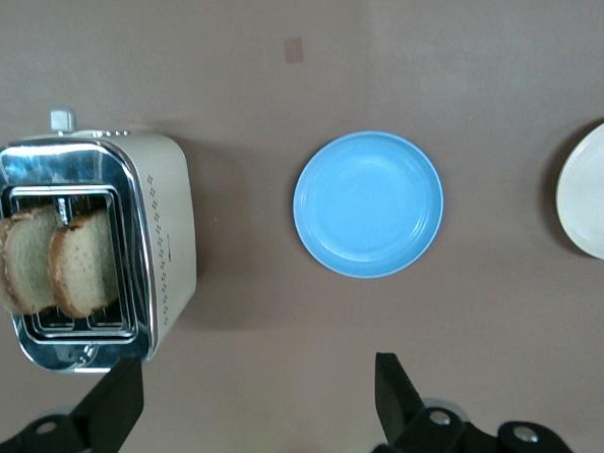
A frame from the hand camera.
- Can you confirm the toaster at (77, 172) lies to the right of the end effector? Reply YES or NO.
= NO
- Can you confirm the blue plate at (369, 192) lies to the right of the end effector? Reply YES or NO.
= YES
- Can you confirm the bread slice at (80, 255) lies to the right of the end effector? Reply YES or NO.
= NO
- Ignoring left-right and up-down, how far ahead of the fingers along the approach axis is the bread slice at (80, 255)? (in centimetres) Number only.
= 20.6
- After going 10 centimetres forward, am I still short of the toaster at (77, 172)? Reply YES or NO.
= YES
